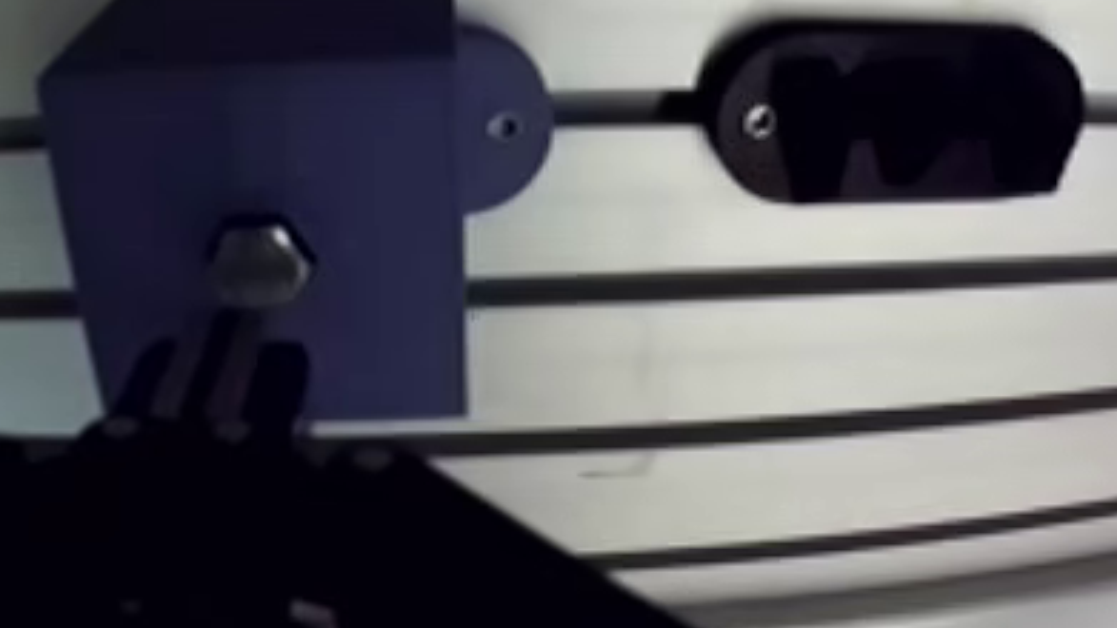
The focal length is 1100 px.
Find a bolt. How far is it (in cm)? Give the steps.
Pixel: (264, 264)
Opposite edges: (212, 265), (312, 265)
Size in pixels = 312 - 212 = 100 px
Actual size ~ 1.8 cm
Distance = focal length * actual size / size in pixels = 1100 * 1.8 / 100 = 19.8 cm
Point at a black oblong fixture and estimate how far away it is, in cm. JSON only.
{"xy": [864, 109], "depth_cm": 24.6}
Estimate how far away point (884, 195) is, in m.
0.251
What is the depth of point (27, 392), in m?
0.299
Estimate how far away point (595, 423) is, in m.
0.304
